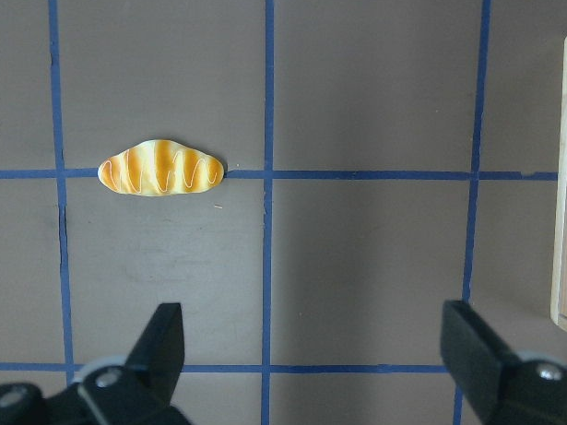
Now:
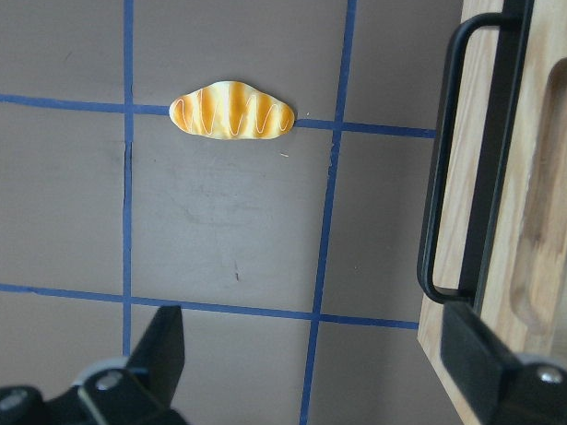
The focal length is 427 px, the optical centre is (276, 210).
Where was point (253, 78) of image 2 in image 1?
[180, 135]
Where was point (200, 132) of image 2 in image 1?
[130, 191]
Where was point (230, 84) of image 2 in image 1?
[156, 143]
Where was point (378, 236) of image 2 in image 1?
[320, 280]
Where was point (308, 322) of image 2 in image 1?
[259, 375]
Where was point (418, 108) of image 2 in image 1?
[343, 151]
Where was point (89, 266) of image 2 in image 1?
[29, 336]
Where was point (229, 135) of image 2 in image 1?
[158, 192]
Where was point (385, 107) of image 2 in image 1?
[312, 153]
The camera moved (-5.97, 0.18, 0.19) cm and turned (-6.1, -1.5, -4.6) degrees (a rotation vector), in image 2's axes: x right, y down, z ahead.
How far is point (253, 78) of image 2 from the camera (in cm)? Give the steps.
Same point in image 1: (180, 135)
Lens distortion: small
Without the rotation = (180, 135) rotated by (6.1, 1.5, 4.6) degrees = (198, 80)
Disparity in x = 198 - 253 = -55 px
Pixels from centre = 198 - 276 = -78 px
Depth = (focal length * move right - pixels from centre * move ahead) / disparity = (427 * (-5.97) - (-78) * 0.19) / (-55) = (-2549.19 - (-14.82)) / (-55) = -2534.37 / (-55) = 46.1 cm
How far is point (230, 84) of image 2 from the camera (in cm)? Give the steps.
Same point in image 1: (156, 143)
Lens distortion: small
Without the rotation = (156, 143) rotated by (6.1, 1.5, 4.6) degrees = (173, 87)
Disparity in x = 173 - 230 = -57 px
Pixels from centre = 173 - 276 = -103 px
Depth = (focal length * move right - pixels from centre * move ahead) / disparity = (427 * (-5.97) - (-103) * 0.19) / (-57) = (-2549.19 - (-19.57)) / (-57) = -2529.62 / (-57) = 44.4 cm
